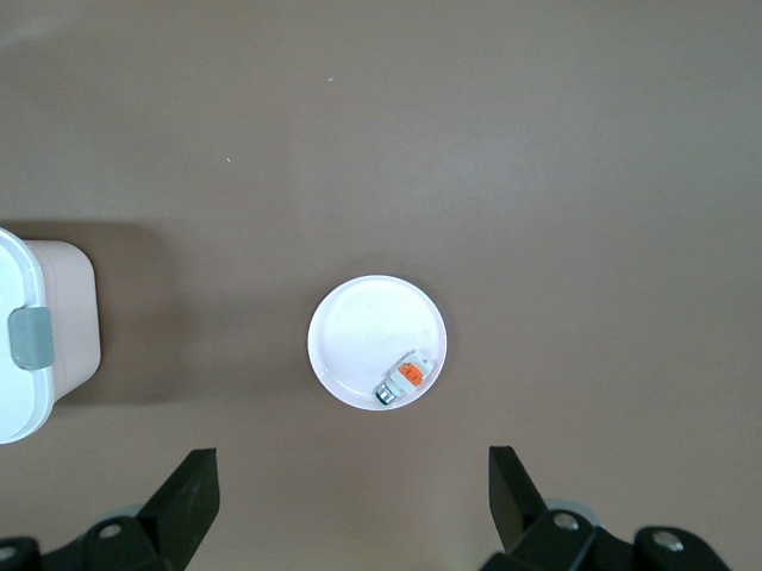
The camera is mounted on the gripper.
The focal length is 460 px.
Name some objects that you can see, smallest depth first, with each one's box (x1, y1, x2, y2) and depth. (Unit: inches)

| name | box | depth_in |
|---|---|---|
| white plastic container | [0, 228, 100, 444] | 19.1 |
| small white orange bottle | [375, 350, 433, 406] | 23.9 |
| white round plate | [308, 276, 446, 410] | 24.5 |

